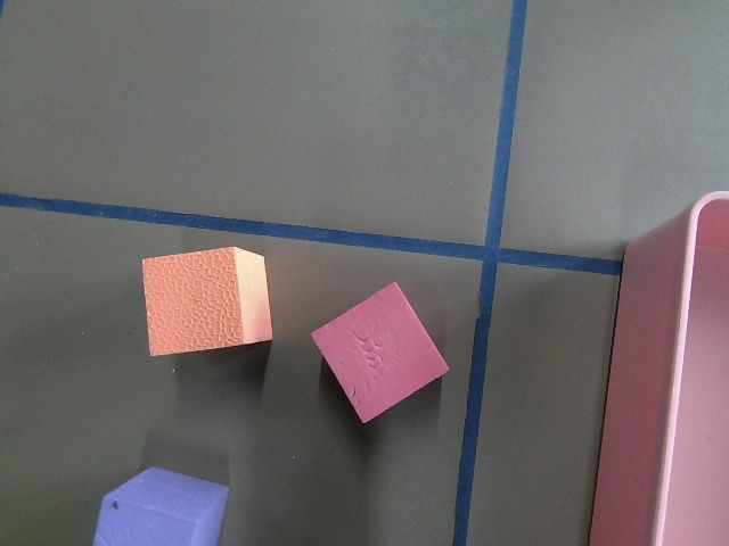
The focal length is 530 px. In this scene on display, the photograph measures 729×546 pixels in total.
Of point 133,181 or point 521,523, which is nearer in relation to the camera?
point 521,523

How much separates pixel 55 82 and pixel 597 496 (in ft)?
1.613

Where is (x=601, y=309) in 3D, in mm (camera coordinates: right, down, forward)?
(159, 26, 356)

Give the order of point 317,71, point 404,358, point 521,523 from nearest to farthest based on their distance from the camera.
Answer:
point 404,358 → point 521,523 → point 317,71

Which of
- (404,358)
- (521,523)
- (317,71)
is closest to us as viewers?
(404,358)

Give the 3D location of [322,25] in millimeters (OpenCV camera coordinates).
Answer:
(-32, -181, 386)

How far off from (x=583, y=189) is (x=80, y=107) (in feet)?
1.231

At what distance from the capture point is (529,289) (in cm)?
36.1

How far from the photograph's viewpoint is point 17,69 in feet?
1.334

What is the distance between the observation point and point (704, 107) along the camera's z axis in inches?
14.11

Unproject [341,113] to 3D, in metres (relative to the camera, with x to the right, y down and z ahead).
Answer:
(-0.018, -0.114, 0.381)

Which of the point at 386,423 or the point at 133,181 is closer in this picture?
the point at 386,423

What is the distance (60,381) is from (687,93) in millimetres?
490

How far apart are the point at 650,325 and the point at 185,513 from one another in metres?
0.299

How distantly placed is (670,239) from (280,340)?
0.251 metres

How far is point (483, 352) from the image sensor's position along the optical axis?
0.361 m

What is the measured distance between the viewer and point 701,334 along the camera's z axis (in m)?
0.348

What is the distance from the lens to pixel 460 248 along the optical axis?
1.203ft

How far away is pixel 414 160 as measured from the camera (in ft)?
1.227

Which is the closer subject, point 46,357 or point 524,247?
point 524,247

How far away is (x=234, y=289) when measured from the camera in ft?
1.046

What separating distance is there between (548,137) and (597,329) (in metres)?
0.136

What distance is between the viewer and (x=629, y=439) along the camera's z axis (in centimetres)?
30.5
